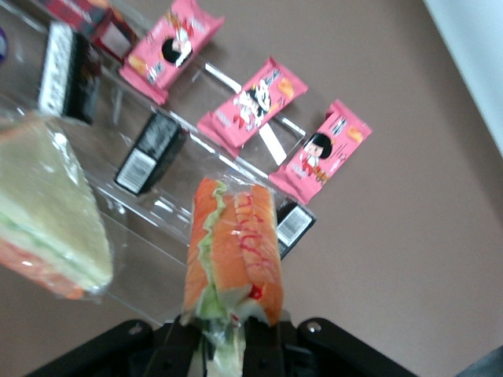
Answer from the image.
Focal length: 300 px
I need the width of the sandwich. Reply in plain English.
Around 0.042 m across.
